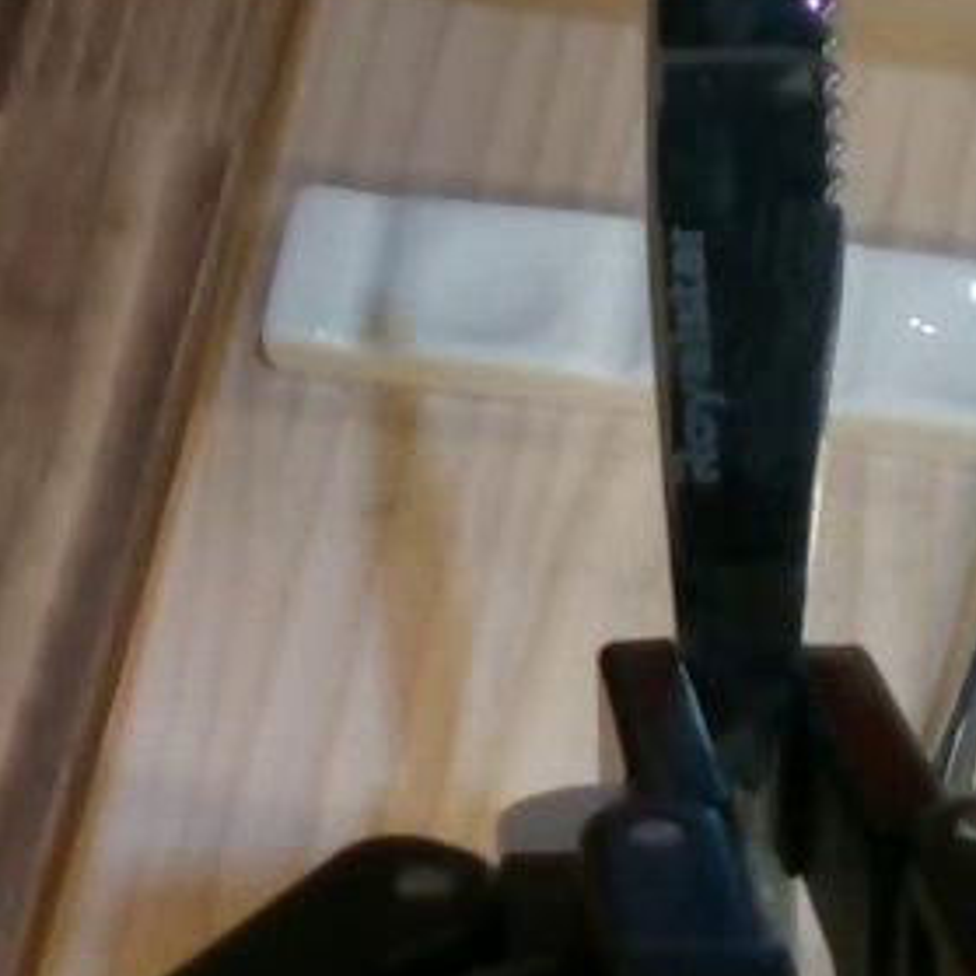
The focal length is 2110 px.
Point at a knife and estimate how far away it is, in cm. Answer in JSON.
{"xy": [746, 222], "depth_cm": 15.3}
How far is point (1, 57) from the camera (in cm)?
41.5
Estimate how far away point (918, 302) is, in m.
0.467
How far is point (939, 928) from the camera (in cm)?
12.9
